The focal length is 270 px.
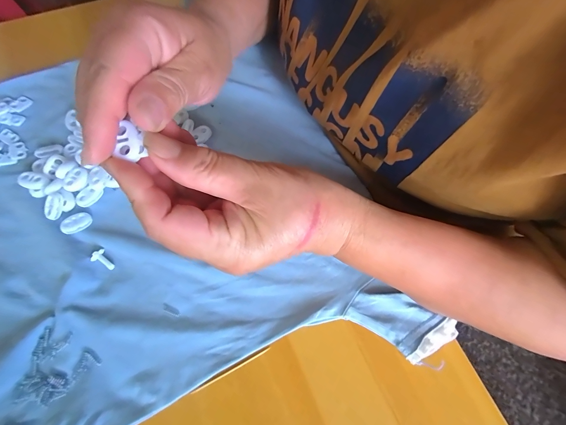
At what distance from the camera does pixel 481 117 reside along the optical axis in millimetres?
144

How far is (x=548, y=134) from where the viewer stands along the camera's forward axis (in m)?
0.124

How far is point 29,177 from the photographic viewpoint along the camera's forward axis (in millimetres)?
223

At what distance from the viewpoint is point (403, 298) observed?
215 millimetres

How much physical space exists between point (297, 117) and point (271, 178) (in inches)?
6.16

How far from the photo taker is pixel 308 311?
210 millimetres

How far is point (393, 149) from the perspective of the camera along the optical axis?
0.618 feet

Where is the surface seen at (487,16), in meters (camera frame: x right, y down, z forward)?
(0.085, -0.082, 0.116)

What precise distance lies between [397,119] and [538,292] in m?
0.133

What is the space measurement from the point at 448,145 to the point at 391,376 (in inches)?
6.53

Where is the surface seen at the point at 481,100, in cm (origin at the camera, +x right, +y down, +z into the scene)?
(10.0, -5.6, 14.0)

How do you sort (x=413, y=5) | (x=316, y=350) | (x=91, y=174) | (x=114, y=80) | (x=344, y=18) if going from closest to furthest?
(x=114, y=80) < (x=413, y=5) < (x=344, y=18) < (x=316, y=350) < (x=91, y=174)

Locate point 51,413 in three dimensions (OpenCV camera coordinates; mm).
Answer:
(-154, 134, 180)

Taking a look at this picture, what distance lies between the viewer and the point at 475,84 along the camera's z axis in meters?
0.139

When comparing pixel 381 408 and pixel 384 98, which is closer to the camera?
pixel 384 98

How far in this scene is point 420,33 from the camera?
0.469 ft

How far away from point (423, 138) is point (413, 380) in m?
0.170

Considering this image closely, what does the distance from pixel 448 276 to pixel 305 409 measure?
5.30 inches

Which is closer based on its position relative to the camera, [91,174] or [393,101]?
[393,101]

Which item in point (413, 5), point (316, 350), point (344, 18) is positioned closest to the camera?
point (413, 5)

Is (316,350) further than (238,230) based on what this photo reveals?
Yes

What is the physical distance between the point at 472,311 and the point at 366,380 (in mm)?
88

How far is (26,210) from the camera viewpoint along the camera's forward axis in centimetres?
22.6
